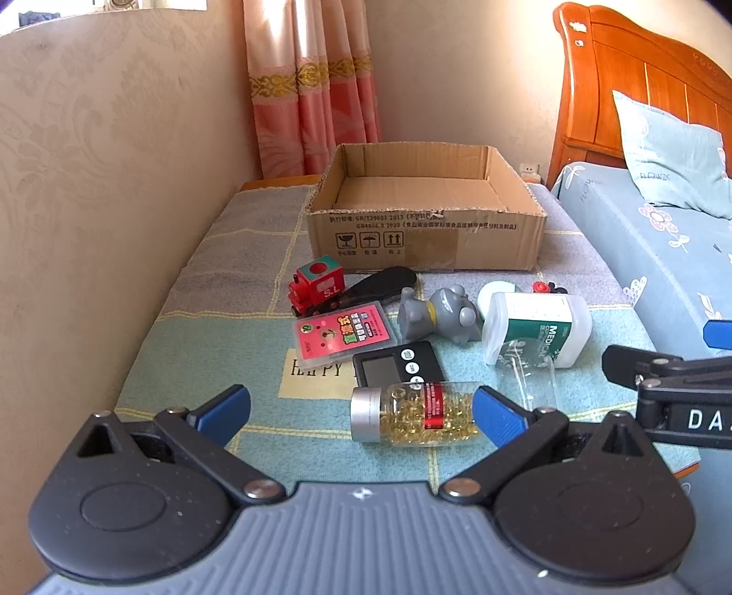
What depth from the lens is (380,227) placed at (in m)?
0.334

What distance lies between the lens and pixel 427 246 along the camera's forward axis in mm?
347

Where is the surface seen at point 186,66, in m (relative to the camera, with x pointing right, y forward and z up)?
(-0.259, 0.359, 0.357)

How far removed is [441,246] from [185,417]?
30.4cm

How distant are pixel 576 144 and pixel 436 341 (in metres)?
1.060

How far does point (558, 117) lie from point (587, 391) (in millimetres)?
1129

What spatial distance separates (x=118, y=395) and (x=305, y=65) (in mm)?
613

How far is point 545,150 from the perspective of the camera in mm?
1110

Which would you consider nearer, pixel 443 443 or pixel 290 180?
pixel 443 443

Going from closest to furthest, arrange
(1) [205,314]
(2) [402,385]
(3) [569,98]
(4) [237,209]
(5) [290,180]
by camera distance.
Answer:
(2) [402,385] → (1) [205,314] → (4) [237,209] → (5) [290,180] → (3) [569,98]

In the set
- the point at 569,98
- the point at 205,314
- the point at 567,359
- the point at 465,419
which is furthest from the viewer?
the point at 569,98

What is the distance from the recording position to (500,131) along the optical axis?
1.085 meters

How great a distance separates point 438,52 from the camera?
902 mm

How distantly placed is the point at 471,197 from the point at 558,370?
300mm

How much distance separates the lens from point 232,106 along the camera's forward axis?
52.6 centimetres

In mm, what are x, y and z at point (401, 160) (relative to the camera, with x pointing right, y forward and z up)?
(64, 517, 239)

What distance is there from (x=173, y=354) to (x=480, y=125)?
1227 mm

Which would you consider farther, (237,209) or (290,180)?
(290,180)

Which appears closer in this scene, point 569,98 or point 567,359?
point 567,359

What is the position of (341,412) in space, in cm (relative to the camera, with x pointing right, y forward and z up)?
(-1.6, 26.2, -8.2)

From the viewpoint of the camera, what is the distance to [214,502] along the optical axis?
0.171 feet

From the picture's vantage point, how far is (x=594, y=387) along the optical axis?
0.252 m

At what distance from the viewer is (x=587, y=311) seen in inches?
9.23
